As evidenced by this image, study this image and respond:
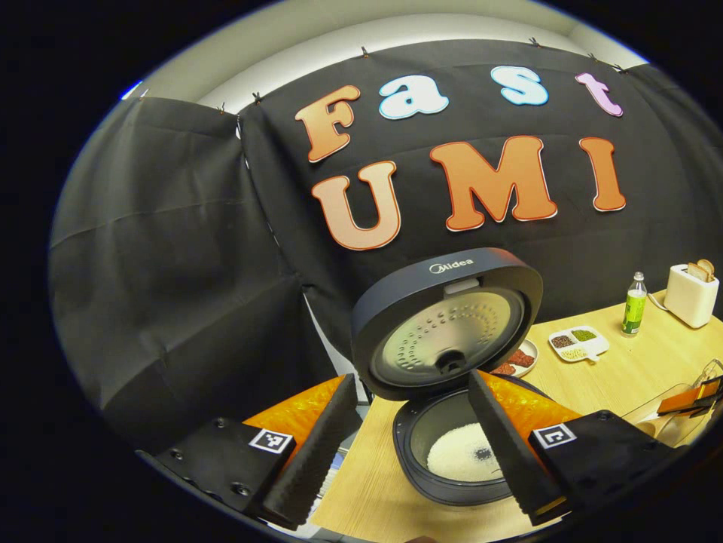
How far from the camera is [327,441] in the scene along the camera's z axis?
3.16 inches

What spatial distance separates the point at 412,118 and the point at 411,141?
102 millimetres

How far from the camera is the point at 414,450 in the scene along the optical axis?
0.236m

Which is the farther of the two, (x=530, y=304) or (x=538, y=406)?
(x=530, y=304)

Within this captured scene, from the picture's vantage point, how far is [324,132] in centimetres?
76.2

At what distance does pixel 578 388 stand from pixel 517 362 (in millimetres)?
200

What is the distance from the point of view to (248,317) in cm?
71.2

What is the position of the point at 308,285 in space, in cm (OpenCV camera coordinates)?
(-22.8, 6.6, 100.7)

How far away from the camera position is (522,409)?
74 millimetres

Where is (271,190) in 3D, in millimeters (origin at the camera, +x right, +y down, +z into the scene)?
(-396, -383, 923)

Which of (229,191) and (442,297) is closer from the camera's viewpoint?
(442,297)

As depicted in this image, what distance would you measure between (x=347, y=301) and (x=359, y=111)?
0.855 m

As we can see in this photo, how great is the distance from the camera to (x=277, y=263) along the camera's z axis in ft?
3.090

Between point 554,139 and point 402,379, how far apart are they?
0.857 m

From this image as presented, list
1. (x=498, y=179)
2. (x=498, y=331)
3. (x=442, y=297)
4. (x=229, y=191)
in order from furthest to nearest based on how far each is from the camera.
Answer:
(x=229, y=191) → (x=498, y=179) → (x=498, y=331) → (x=442, y=297)

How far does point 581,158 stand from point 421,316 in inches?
31.83

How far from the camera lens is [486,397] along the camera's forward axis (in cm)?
9.3

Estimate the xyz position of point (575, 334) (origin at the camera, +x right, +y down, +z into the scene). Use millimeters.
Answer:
(626, 219, 480)

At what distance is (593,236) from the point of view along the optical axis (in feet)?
1.629

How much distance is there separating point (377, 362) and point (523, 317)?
0.647ft

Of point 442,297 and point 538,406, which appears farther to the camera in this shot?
point 442,297

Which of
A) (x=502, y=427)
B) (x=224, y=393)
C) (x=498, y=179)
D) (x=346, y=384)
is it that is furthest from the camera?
(x=498, y=179)

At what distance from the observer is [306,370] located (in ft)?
3.043
